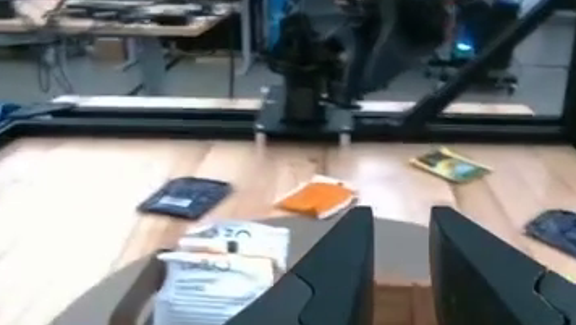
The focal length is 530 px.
the surface at (57, 128) distance from viewpoint: 28 inches
farther one between the surface at (424, 206) and the surface at (115, 125): The surface at (115, 125)
farther one between the surface at (29, 113) and the surface at (83, 71): The surface at (83, 71)
